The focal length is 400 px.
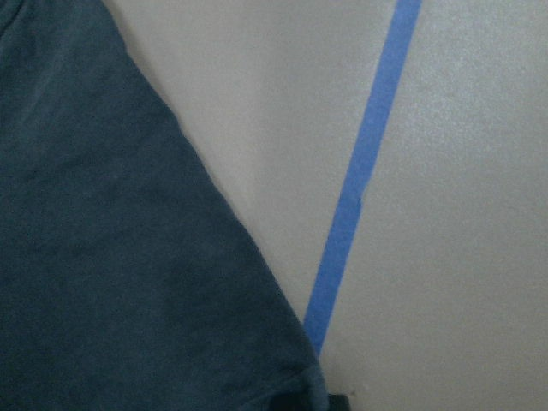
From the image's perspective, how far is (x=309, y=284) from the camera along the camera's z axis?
159 millimetres

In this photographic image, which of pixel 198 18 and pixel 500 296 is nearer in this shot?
pixel 500 296

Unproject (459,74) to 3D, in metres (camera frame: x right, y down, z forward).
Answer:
(0.075, -0.053, 0.162)

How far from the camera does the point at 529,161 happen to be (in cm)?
15.3

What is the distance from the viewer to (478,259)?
0.151 m

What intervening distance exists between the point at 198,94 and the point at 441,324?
0.455 ft

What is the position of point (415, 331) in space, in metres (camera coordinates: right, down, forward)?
(0.054, 0.049, 0.151)

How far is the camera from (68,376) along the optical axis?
0.163 m

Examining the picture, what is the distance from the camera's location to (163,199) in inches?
6.72

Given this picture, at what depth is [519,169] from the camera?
0.502ft

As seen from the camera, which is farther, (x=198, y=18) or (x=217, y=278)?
(x=198, y=18)

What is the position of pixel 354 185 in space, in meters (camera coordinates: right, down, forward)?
(0.032, -0.008, 0.162)

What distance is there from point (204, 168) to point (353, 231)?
0.226ft

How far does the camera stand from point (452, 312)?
0.150m

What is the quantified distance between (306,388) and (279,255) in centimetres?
5.1

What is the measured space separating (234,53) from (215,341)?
0.407 feet

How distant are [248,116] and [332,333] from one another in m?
0.097

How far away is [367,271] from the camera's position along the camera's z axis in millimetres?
156

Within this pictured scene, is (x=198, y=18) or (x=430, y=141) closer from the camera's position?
(x=430, y=141)

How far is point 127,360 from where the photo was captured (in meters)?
0.161

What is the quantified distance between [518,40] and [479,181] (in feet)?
0.200
